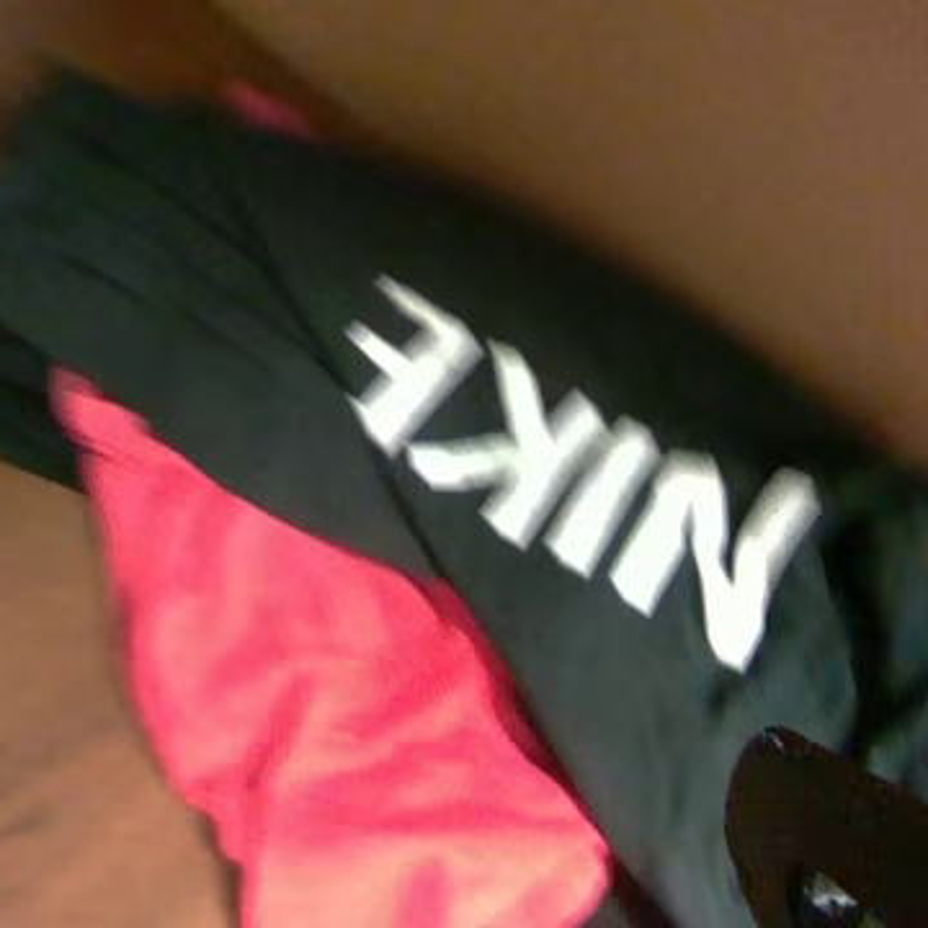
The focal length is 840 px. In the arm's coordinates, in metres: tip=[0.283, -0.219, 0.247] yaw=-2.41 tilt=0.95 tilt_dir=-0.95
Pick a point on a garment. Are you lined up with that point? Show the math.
Garment: pixel (449, 395)
Where the gripper would land if it went straight down: (242, 877)
Gap right in the image ~ 0.082 m
Gap up in the image ~ 0.201 m
Image right, in the arm's axes = (cos(yaw), sin(yaw)) = (cos(-2.41), sin(-2.41)) = (-0.744, -0.668)
Image up, in the arm's axes = (-sin(yaw), cos(yaw)) = (0.668, -0.744)
Move = gap right * image right + gap up * image up = 0.082 * (-0.744, -0.668) + 0.201 * (0.668, -0.744) = (0.073, -0.204) m
Target = tip + move = (0.283, -0.219) + (0.073, -0.204) = (0.356, -0.423) m
Distance to move = sqrt(0.073**2 + (-0.204)**2) = 0.217 m
Lined up (within 0.02 m)? 0.217 >= 0.02, so no
